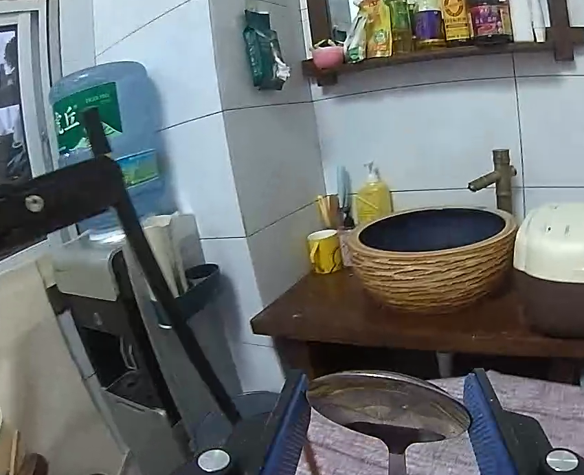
The camera's distance to the spot at <433, 322> comes out to 782 mm.
The camera's distance to the spot at <167, 261> comes out to 879 mm.
The camera's distance to the spot at <304, 225> comes out to 1201 mm.
